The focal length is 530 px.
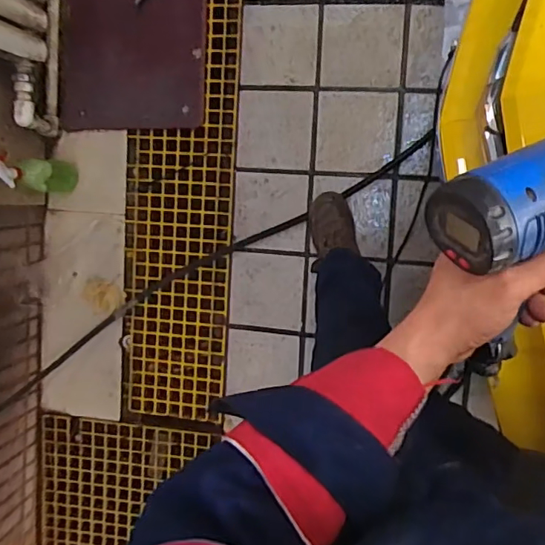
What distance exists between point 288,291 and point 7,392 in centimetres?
84.9

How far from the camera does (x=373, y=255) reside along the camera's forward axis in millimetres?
1354

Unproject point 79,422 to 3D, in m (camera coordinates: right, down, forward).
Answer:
(-0.586, 0.457, 1.703)

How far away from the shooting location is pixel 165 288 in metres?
1.53

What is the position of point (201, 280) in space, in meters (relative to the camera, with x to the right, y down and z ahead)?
(-0.193, 0.019, 1.482)

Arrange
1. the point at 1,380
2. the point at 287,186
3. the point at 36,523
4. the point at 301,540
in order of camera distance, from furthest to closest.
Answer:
the point at 36,523 > the point at 1,380 > the point at 287,186 > the point at 301,540

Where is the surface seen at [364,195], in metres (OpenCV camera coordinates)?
(0.236, -0.198, 1.329)

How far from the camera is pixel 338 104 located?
1.32 meters

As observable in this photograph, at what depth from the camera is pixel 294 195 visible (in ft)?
4.53

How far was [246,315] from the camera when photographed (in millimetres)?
1515

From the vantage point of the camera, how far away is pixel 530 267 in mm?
376

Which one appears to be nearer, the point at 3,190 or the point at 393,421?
the point at 393,421

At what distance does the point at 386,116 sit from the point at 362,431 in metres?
1.08

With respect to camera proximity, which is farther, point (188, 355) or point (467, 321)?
point (188, 355)

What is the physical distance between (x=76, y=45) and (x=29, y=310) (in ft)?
2.52

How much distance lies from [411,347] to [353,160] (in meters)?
1.01

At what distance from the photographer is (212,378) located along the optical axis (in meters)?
1.54

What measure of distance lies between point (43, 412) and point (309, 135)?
46.46 inches

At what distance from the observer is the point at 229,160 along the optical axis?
142.4 cm

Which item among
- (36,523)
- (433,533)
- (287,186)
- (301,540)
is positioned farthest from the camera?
(36,523)

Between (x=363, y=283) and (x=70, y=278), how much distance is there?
909mm

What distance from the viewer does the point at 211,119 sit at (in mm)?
1419

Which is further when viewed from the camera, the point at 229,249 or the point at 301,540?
the point at 229,249
